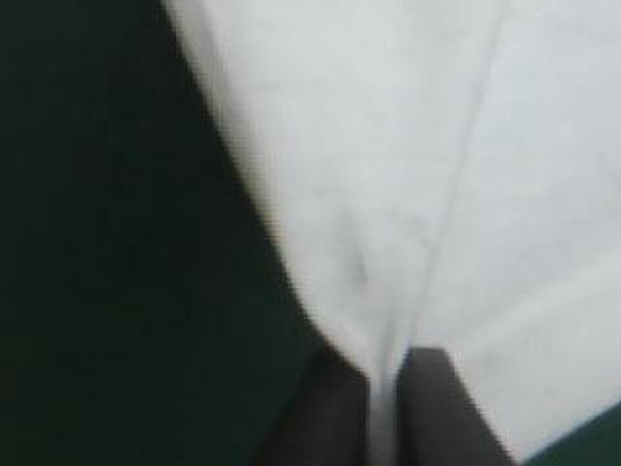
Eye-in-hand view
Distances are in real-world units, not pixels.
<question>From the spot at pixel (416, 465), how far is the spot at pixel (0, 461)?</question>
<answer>Roughly 14 centimetres.</answer>
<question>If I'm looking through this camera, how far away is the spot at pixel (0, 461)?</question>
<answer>Roughly 20 centimetres.</answer>
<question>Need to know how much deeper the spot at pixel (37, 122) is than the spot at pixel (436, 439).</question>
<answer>Roughly 10 centimetres.</answer>
